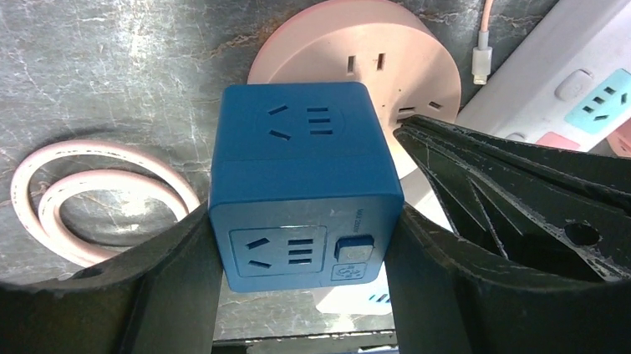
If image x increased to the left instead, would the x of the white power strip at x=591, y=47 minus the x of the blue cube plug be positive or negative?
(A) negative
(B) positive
A
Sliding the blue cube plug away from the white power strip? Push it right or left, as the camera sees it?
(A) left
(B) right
A
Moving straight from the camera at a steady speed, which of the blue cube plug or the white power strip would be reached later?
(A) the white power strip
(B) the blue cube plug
A
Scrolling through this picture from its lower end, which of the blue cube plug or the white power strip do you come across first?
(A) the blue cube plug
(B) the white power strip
A
